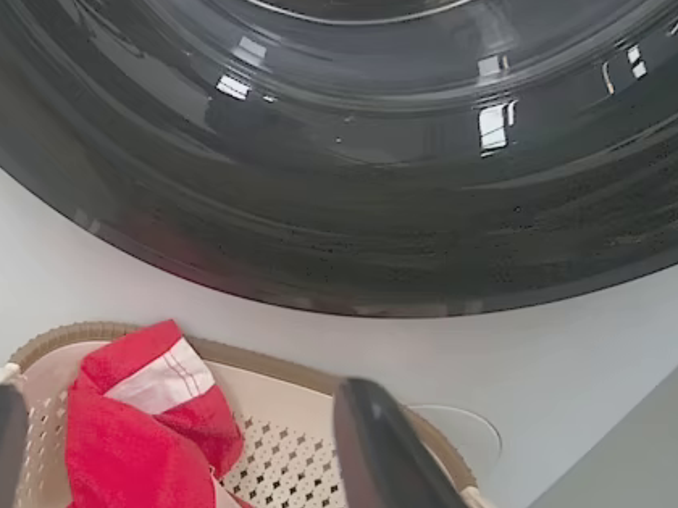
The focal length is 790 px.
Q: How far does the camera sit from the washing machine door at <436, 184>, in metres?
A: That's 0.399 metres.
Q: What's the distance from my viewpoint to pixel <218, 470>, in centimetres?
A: Looks like 52.0 centimetres.
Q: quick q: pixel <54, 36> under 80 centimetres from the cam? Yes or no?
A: Yes.
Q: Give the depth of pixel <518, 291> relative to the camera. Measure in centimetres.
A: Roughly 41.8 centimetres from the viewpoint.
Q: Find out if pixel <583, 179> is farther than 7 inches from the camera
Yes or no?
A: Yes.
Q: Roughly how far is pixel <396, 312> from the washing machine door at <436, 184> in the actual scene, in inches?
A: Around 2.8 inches.
